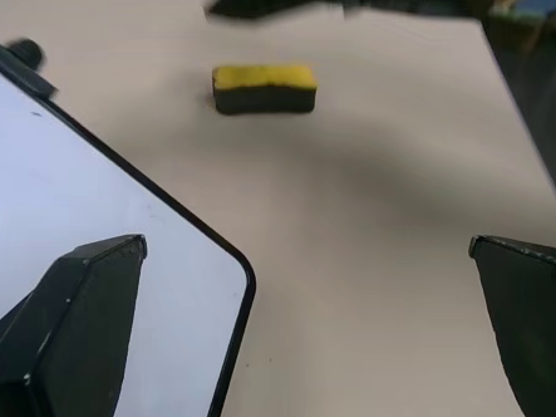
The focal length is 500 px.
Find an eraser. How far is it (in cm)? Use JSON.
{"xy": [265, 89], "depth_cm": 32.6}
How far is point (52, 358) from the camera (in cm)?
6.2
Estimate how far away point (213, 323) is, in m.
0.19
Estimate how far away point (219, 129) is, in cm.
31.7
